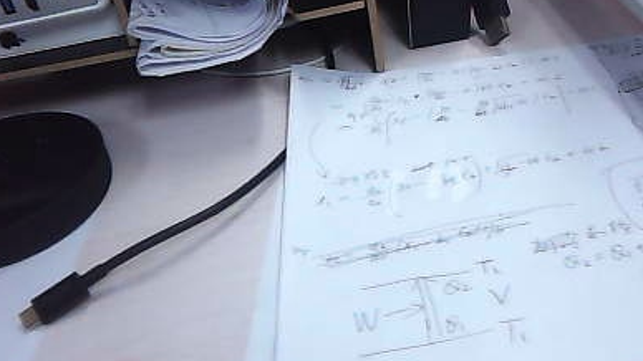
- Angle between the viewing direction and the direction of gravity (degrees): 52°
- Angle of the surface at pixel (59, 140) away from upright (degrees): 53°
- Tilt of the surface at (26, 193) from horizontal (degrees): 8°
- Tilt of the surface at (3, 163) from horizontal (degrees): 40°
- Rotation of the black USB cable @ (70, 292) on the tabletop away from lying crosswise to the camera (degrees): 18°
